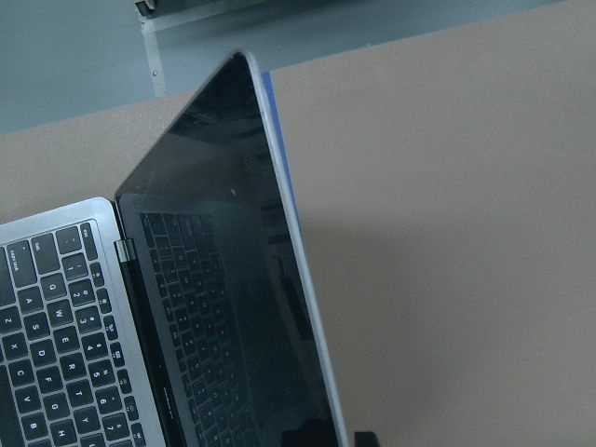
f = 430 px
Input: Find which of the surface at column 96, row 145 and the surface at column 237, row 231 lies farther from the camera.
Output: surface at column 96, row 145
Input: What depth would a depth sensor at the camera report for the grey laptop at pixel column 84, row 318, in inches? Digits only.
Output: 11.6
Input: I'm wondering how far the grey laptop at pixel column 84, row 318 is from the surface at column 115, row 372. In inches, please. Digits only.
Output: 1.7
